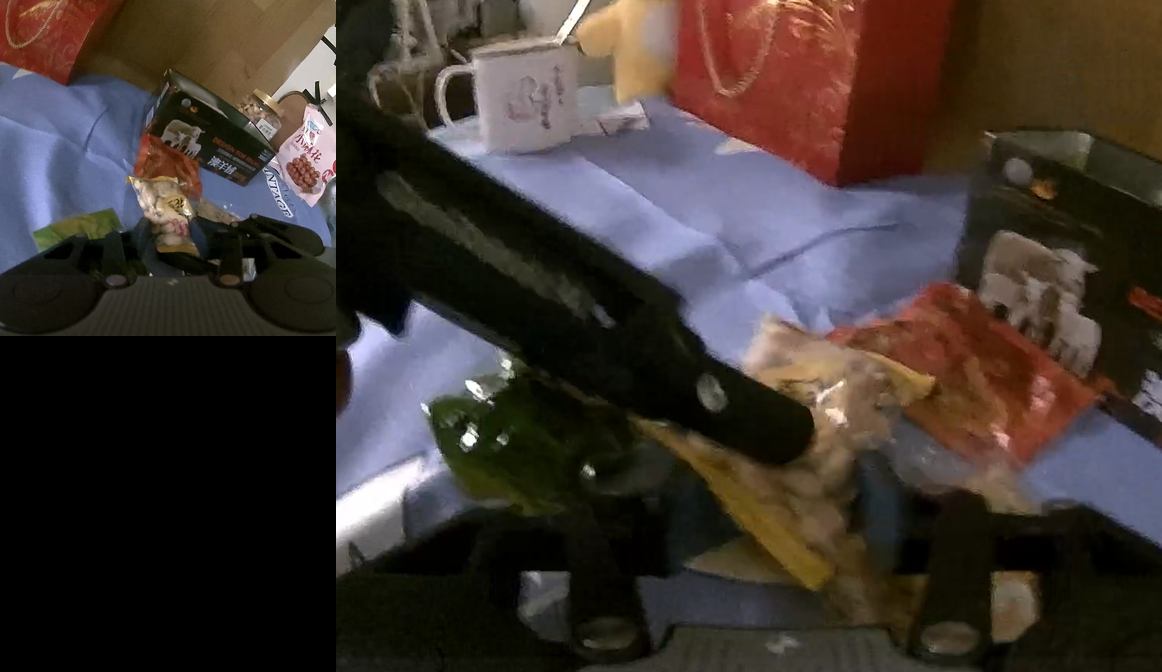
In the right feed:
* **the white mug located at 526,100 distance from lens:** 39.4 cm
* **the point at 1138,301 distance from lens:** 17.6 cm
* **the point at 871,340 distance from lens:** 21.9 cm
* **the point at 818,143 distance from lens:** 38.0 cm
* **the point at 647,186 distance from lens:** 34.9 cm
* **the point at 724,424 distance from lens:** 11.7 cm
* **the point at 898,389 camera range:** 18.2 cm
* **Distance (the white mug located at 526,100, the point at 898,389):** 36.3 cm
